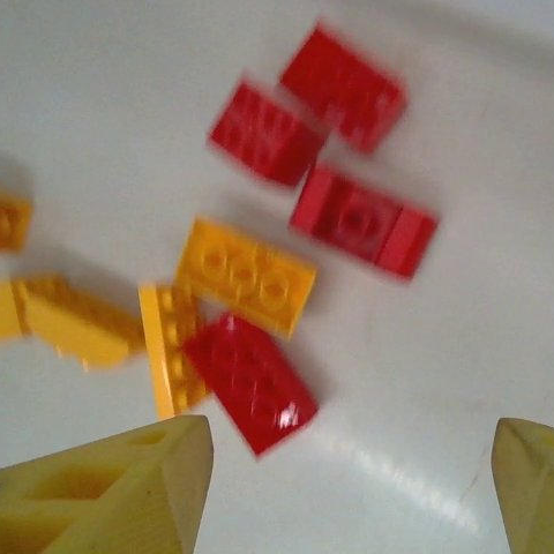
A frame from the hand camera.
- Range to the red brick @ (251, 384)?
a) 20.7 cm
b) 5.9 cm
c) 11.1 cm
- a
- Along whichever side is longest, how long is the red brick @ (251, 384)?
a) 1.3 cm
b) 6.2 cm
c) 2.8 cm
d) 13.5 cm
- b
- Ignore everything else; how wide is the red brick @ (251, 384)?
a) 7.1 cm
b) 3.7 cm
- b
